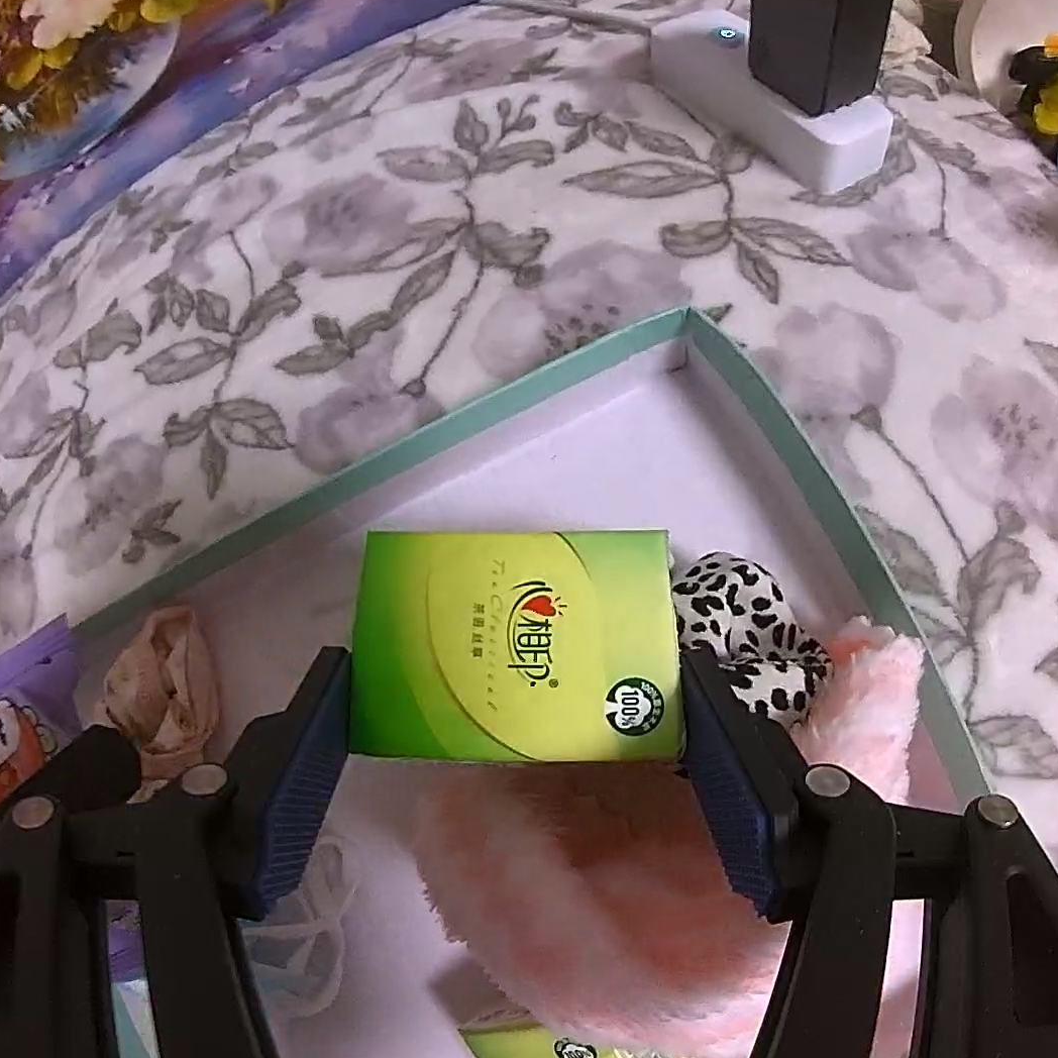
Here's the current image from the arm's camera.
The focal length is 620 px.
- Is the beige scrunchie the wrong answer to 'which is more to the right in this image, the beige scrunchie or the black plug?'
- yes
- Would the green tissue pack take up less of the picture if it were relocated to the black plug's position?
- yes
- With a barrier placed midway between the black plug and the green tissue pack, which side of it in the image, left or right, would the arm reach to grab the black plug?
- right
- Name the side of the beige scrunchie where the green tissue pack isn't, right or left.
- left
- If the green tissue pack were perfectly sharp in this shot, would any blur on the black plug come from it being in front of the focus or behind the focus?
- behind the focus
